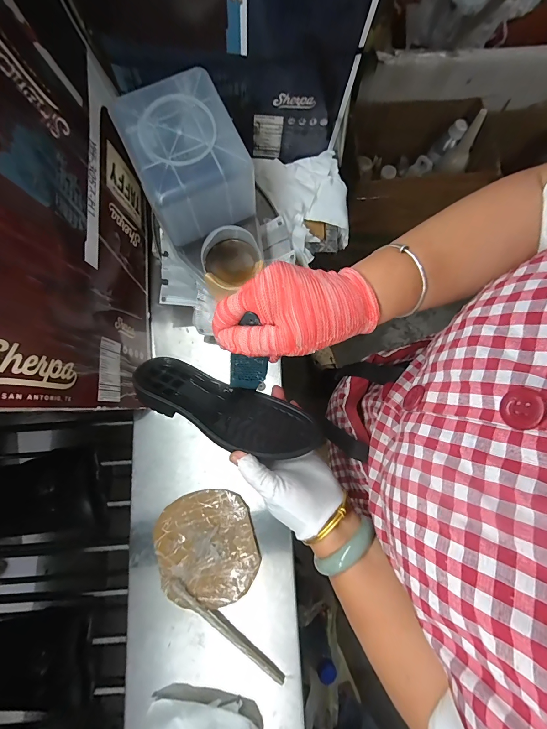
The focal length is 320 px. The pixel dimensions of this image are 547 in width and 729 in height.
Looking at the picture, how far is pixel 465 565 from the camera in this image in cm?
17.5

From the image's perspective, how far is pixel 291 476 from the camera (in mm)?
319

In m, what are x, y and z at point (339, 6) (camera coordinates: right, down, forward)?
(0.073, -0.401, 0.357)

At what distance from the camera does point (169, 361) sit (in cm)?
35.6

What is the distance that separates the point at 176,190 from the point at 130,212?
167 millimetres

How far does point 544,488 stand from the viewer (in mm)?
164

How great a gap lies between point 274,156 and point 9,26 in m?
0.36

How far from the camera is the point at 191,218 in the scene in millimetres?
418

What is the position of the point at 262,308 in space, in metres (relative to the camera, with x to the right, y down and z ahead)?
(-0.008, -0.040, 0.229)

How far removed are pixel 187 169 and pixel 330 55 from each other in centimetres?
23.8

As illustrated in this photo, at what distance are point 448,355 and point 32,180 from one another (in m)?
0.41

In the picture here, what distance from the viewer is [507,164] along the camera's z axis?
3.996 feet

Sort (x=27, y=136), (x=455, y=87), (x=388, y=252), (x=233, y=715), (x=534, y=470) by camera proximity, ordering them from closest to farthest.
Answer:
(x=534, y=470) < (x=388, y=252) < (x=27, y=136) < (x=233, y=715) < (x=455, y=87)

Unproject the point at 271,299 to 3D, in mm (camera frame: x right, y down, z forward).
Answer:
(-1, -46, 225)

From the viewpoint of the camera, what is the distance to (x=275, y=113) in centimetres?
47.9

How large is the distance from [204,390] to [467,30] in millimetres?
1344

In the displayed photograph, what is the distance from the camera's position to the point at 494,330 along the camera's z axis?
0.705 ft

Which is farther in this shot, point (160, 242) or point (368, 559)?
point (160, 242)

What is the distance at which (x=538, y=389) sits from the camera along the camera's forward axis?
180mm

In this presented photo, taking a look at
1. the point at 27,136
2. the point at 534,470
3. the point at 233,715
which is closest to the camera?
the point at 534,470

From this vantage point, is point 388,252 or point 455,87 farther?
point 455,87

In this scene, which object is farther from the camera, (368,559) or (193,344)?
(193,344)

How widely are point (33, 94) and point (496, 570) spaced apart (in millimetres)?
536
